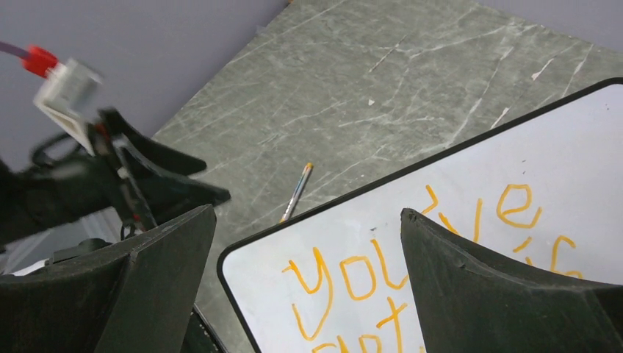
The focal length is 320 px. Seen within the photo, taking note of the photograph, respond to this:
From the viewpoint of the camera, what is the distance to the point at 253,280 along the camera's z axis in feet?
1.00

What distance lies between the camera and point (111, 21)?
1.732ft

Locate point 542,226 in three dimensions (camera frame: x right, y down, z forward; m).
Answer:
(0.207, 0.047, 0.290)

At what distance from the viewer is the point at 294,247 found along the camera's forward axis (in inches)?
11.86

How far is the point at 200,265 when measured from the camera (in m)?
0.14

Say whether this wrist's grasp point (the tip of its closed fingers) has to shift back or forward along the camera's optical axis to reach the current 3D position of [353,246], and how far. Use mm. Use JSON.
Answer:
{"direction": "forward", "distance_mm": 150}

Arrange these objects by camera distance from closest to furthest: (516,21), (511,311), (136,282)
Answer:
(511,311)
(136,282)
(516,21)

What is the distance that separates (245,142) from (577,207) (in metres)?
0.49

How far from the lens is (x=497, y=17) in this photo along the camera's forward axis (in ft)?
1.79

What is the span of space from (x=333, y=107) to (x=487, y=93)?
0.816 ft

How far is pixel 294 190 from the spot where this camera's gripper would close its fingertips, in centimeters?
37.5

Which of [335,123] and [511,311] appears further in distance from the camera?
[335,123]

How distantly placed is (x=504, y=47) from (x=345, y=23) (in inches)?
11.49

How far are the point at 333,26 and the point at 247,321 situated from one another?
1.842 ft

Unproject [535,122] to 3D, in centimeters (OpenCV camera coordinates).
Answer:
(19.5, -4.7, 28.2)

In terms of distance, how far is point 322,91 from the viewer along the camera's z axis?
0.58 m

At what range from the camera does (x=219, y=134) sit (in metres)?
0.61

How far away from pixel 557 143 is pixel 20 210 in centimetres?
46.2

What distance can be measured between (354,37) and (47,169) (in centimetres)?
52.8

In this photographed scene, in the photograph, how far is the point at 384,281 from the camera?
301 millimetres

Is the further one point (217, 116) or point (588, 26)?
point (217, 116)

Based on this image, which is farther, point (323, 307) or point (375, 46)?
point (375, 46)

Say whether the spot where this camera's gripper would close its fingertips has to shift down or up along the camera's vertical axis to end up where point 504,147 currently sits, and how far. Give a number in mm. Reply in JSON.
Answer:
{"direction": "up", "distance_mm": 43}

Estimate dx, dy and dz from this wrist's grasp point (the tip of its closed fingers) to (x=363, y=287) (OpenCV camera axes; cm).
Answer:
(5.0, 8.8, 15.3)

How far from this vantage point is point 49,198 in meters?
0.27

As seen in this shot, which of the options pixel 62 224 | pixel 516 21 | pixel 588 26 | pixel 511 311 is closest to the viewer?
pixel 511 311

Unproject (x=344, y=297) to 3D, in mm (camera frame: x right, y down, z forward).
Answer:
(26, 117, 304)
